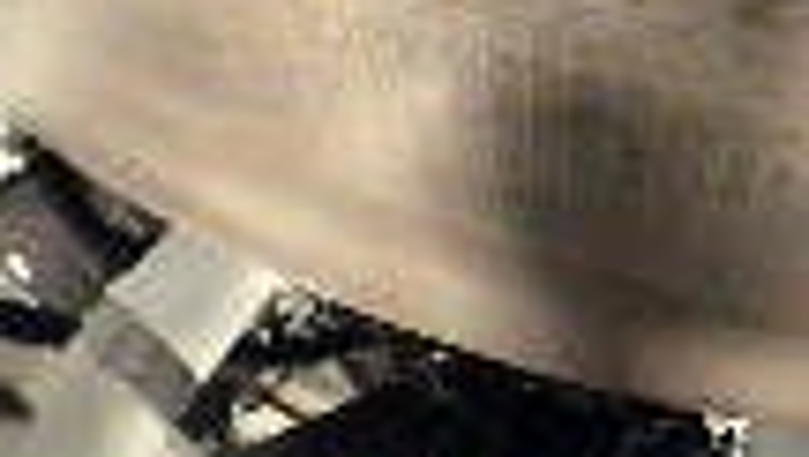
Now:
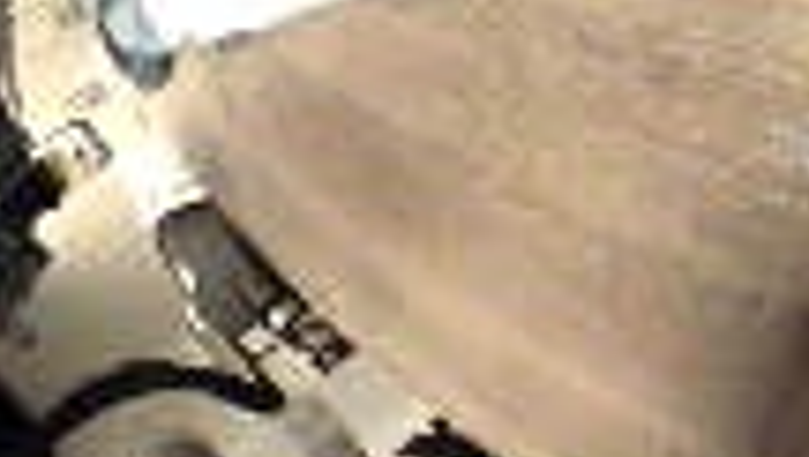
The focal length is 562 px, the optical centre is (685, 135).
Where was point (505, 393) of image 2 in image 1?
[273, 134]
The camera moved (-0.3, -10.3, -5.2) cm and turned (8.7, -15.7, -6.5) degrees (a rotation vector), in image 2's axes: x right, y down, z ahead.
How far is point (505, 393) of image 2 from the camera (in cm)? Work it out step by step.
In image 1: (273, 134)
Lens distortion: too large to triangulate
Estimated depth ≈ 23.4 cm
